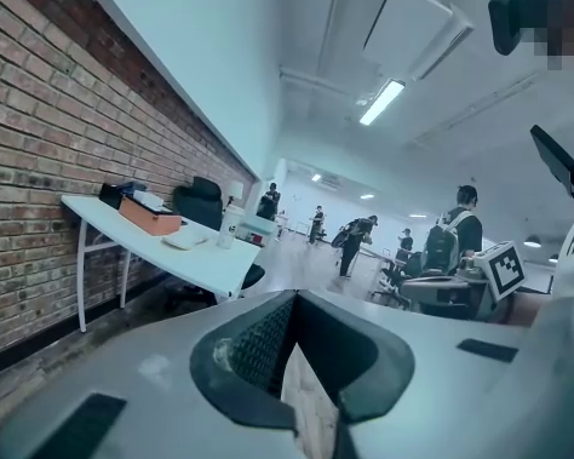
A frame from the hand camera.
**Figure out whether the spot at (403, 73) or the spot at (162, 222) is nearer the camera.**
spot at (162, 222)

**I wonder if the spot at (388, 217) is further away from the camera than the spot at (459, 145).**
Yep

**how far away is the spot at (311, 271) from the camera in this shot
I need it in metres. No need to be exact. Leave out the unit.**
3.5

